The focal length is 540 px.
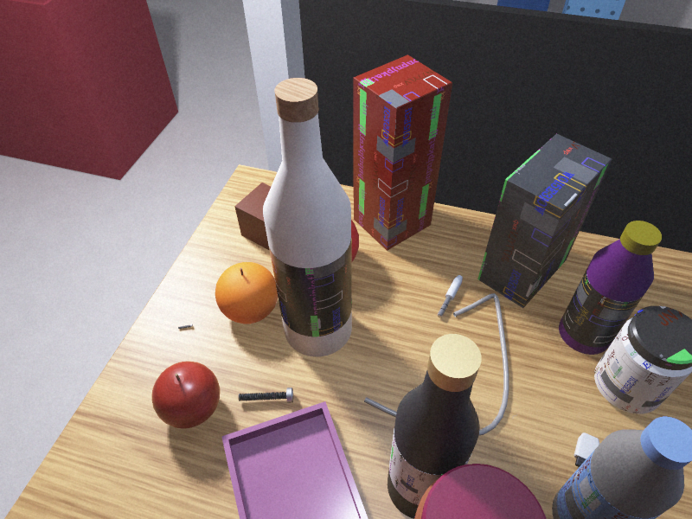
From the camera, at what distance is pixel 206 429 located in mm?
534

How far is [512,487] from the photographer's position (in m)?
0.36

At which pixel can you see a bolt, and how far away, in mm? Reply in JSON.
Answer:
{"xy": [268, 395], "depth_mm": 546}

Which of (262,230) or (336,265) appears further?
(262,230)

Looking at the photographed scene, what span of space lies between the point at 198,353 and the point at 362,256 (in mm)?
227

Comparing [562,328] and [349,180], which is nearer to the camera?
[562,328]

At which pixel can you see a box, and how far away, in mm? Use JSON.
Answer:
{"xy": [541, 217], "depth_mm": 526}

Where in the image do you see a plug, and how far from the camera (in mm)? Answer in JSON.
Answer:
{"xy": [585, 447], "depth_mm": 510}

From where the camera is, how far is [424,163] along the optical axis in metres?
0.61

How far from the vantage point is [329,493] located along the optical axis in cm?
49.1

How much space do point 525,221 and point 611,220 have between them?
0.61m

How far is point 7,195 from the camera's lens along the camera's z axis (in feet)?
6.15

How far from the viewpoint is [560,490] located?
470 mm

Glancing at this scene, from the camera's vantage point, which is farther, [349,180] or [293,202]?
[349,180]

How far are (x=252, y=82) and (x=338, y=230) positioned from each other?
2043 millimetres

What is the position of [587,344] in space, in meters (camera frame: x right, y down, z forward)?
(0.254, 0.090, 0.571)

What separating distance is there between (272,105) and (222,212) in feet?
3.50

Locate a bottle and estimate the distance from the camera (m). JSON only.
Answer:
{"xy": [434, 422], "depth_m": 0.356}

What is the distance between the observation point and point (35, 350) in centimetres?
147.3

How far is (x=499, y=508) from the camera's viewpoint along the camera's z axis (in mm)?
350

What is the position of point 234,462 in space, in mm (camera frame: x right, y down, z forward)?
(-104, 190, 509)
